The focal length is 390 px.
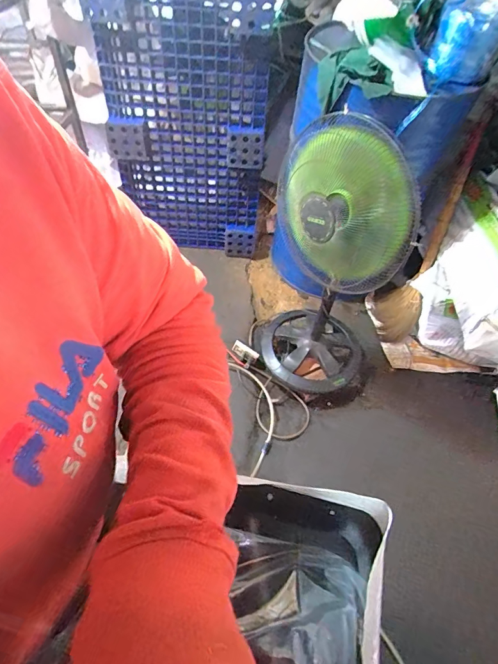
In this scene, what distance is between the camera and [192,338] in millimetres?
288

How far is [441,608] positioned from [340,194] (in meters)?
1.174

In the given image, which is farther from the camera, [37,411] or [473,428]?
[473,428]

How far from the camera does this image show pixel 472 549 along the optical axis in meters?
1.184

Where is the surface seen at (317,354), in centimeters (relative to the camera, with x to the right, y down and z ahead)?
(26.7, 8.9, 151.2)

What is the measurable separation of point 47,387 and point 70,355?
0.071 feet

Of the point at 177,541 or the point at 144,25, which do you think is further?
the point at 144,25

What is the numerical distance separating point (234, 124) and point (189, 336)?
151.9 centimetres

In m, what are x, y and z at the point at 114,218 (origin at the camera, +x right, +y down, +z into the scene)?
(-0.085, -0.072, 0.245)

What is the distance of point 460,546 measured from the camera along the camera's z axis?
1196mm

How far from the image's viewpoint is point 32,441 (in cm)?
18.5

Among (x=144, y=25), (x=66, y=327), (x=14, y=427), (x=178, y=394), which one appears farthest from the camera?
(x=144, y=25)

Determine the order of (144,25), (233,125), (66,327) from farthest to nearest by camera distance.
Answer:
(233,125) > (144,25) > (66,327)

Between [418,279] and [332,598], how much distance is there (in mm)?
1507

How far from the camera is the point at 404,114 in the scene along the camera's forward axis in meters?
1.178

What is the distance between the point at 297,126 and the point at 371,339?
3.046ft

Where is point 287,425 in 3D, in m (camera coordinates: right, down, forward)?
(0.142, 0.349, 1.438)

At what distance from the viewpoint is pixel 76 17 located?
1333 millimetres

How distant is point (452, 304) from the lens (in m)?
1.509

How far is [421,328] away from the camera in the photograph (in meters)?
1.704

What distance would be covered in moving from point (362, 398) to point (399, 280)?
0.705 m

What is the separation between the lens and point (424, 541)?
121.3 centimetres

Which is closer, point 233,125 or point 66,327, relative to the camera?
point 66,327
